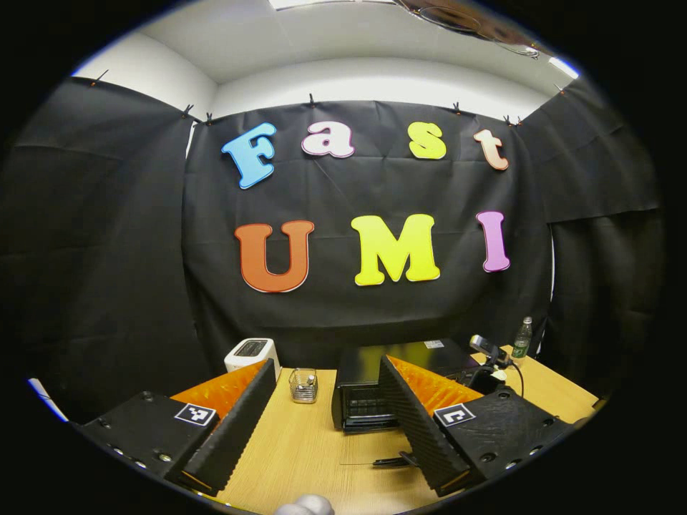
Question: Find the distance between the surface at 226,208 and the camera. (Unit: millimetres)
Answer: It's 784 millimetres away.

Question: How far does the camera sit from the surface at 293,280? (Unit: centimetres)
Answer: I'd say 77.5 centimetres.

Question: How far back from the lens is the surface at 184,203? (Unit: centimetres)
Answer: The depth is 75.1 centimetres.

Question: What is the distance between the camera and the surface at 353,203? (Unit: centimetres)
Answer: I'd estimate 81.2 centimetres.

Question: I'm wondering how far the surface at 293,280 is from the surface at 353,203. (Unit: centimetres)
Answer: About 37.7 centimetres apart.

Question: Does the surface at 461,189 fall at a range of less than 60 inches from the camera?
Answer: Yes.

